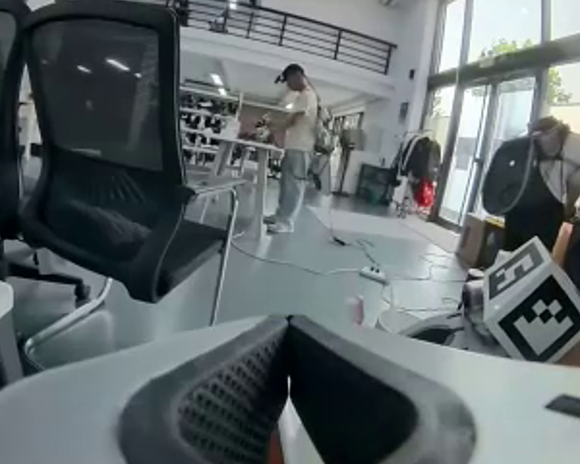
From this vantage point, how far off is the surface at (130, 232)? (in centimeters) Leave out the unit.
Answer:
61.6
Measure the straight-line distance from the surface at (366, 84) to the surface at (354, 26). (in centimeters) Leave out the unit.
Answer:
128.9
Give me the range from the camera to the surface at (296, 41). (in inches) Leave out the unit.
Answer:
194.9
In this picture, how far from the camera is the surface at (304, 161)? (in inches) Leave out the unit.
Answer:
106.5
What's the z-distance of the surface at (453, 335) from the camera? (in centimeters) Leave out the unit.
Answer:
24.7
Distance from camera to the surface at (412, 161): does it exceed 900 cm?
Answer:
nope
